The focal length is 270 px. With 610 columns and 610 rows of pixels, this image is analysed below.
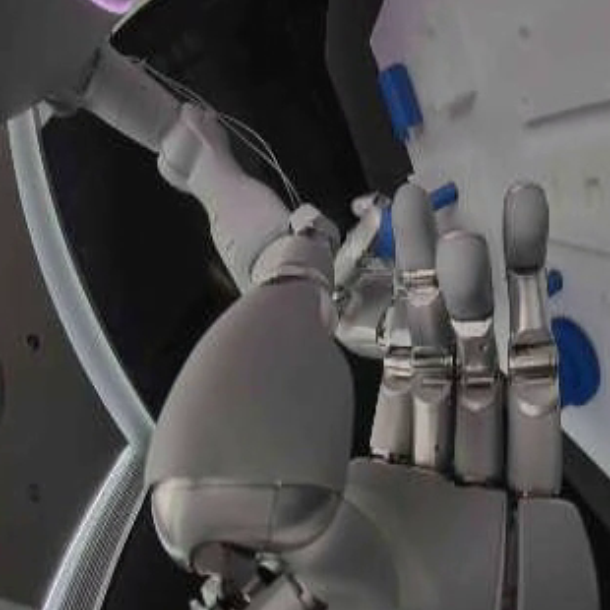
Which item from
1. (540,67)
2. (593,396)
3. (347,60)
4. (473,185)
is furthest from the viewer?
(347,60)

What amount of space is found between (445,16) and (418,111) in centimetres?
10.5

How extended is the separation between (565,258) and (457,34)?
0.149m

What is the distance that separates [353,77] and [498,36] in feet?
1.230

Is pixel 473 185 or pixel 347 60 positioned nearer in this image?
pixel 473 185

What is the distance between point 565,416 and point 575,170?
0.598ft

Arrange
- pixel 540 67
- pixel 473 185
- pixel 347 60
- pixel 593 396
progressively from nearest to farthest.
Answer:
pixel 540 67 → pixel 593 396 → pixel 473 185 → pixel 347 60

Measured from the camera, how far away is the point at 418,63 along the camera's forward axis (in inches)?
7.70

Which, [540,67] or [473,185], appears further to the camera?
[473,185]

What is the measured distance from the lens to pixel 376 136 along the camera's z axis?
423 mm

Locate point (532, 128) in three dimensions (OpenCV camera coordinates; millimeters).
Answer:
(133, -89, 109)

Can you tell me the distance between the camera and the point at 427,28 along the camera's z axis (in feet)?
0.510

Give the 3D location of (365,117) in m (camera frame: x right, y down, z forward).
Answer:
(0.100, -0.281, 0.442)

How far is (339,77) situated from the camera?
48.9 cm

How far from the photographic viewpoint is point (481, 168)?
0.176m

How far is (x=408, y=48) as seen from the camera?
0.201 metres

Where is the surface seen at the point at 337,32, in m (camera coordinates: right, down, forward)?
(0.037, -0.391, 0.385)

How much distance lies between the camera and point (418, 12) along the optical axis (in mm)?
158

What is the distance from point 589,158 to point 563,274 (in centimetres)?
7.5

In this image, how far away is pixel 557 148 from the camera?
0.093m

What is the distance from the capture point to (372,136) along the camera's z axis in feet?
1.460

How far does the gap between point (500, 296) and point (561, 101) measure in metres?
0.164
